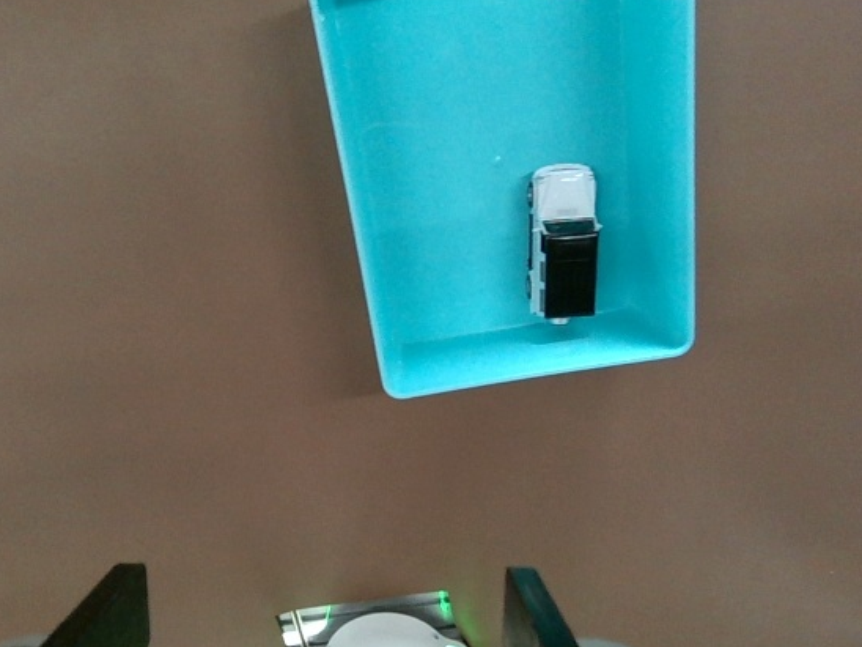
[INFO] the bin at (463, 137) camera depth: 51 cm.
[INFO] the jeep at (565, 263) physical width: 5 cm.
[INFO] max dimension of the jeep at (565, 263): 13 cm.
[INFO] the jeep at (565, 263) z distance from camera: 50 cm.
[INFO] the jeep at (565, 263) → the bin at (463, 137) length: 14 cm.
